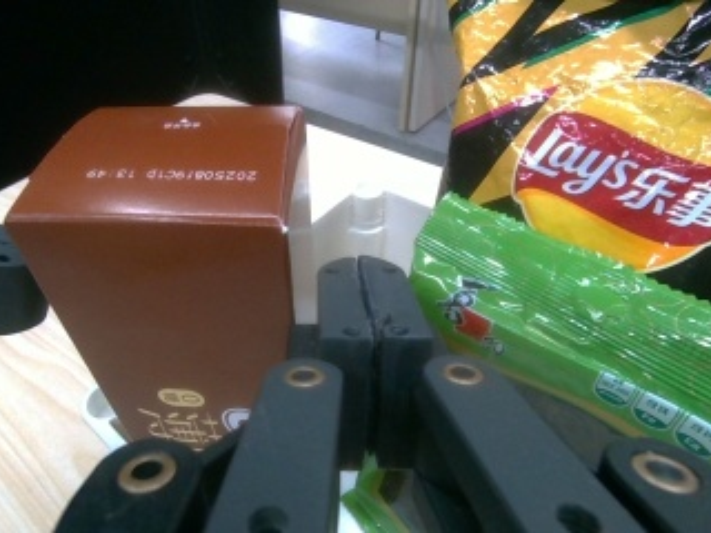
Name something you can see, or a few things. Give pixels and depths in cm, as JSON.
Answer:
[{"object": "green packet", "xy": [578, 323], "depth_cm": 13.8}, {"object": "carton", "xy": [165, 292], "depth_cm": 9.4}]

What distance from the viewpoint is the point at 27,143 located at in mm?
984

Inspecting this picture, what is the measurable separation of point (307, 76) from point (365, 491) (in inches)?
85.27

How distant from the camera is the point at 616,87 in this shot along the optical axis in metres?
0.15

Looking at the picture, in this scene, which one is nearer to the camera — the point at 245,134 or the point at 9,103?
the point at 245,134

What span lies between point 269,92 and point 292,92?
2.485 feet

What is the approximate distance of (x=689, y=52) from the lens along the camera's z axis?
139mm

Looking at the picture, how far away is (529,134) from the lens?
158 mm

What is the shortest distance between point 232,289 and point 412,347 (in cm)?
3.4

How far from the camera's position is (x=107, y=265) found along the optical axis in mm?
89

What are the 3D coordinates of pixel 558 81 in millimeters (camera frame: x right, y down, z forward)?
(62, -57, 154)

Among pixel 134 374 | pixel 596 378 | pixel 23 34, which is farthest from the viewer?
pixel 23 34

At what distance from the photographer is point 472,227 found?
16.1 centimetres

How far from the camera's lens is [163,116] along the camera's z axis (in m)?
0.11

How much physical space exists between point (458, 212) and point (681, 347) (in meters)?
0.07

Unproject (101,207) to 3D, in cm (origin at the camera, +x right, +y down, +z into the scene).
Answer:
(-4.6, -1.1, 8.4)

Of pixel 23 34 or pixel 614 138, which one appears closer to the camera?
pixel 614 138

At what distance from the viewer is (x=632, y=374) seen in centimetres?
13.0
